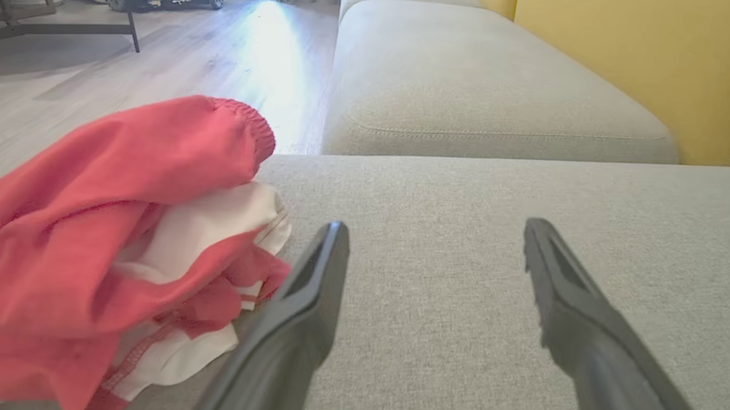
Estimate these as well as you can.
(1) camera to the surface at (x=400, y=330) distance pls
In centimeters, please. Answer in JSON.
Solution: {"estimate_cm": 25.3}
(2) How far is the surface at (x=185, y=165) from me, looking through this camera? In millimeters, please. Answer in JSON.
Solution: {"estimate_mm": 196}
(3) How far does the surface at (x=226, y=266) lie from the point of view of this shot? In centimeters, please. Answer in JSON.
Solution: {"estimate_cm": 20.6}
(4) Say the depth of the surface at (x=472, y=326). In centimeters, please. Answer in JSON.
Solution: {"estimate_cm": 25.3}
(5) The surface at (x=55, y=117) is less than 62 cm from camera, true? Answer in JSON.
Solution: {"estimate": false}
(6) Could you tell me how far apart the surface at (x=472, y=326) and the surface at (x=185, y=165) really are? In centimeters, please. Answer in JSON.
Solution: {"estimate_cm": 17.1}
